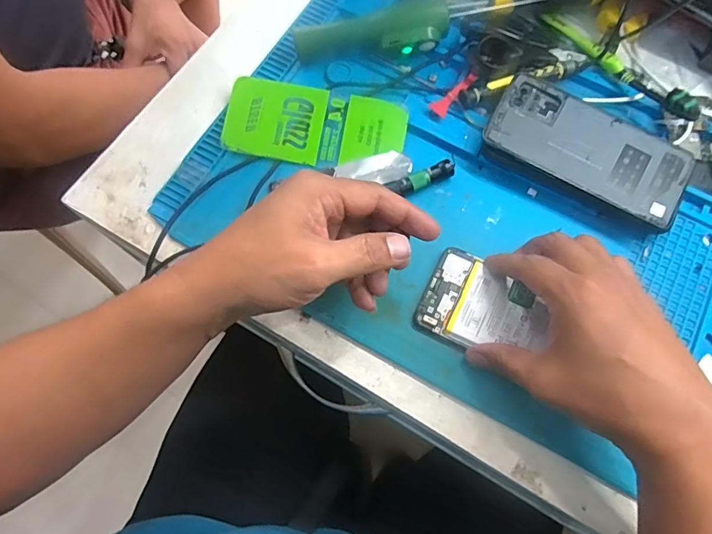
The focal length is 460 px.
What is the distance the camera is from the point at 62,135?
19.58 inches

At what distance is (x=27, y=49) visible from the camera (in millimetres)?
532

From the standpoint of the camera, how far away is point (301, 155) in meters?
0.40

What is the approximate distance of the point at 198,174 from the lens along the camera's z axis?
39.7cm

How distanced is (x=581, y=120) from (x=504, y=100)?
6.5 centimetres

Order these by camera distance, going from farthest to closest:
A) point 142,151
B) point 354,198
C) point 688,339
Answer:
point 142,151 → point 688,339 → point 354,198

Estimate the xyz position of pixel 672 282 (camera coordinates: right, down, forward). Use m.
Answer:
(0.253, 0.012, 0.363)

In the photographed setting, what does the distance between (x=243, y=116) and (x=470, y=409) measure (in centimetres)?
30.4

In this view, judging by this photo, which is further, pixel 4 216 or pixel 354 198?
pixel 4 216

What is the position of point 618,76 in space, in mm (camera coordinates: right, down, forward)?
(234, -169, 409)

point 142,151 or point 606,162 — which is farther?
point 142,151

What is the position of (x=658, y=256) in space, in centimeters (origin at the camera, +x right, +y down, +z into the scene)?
(24.7, -0.9, 37.1)

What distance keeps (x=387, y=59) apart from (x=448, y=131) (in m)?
0.10

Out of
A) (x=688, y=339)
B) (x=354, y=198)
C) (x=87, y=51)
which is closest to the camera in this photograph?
(x=354, y=198)

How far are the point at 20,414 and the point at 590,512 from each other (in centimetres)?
37.1

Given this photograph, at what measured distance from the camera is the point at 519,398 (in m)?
0.33

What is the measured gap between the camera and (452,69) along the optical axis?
43.5 centimetres

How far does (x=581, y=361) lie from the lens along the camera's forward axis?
257 mm

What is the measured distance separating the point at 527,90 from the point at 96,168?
1.222ft

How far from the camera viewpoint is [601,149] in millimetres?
370

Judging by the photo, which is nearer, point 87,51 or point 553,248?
point 553,248

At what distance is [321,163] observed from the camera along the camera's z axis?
39.9cm

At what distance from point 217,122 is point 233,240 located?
0.614ft
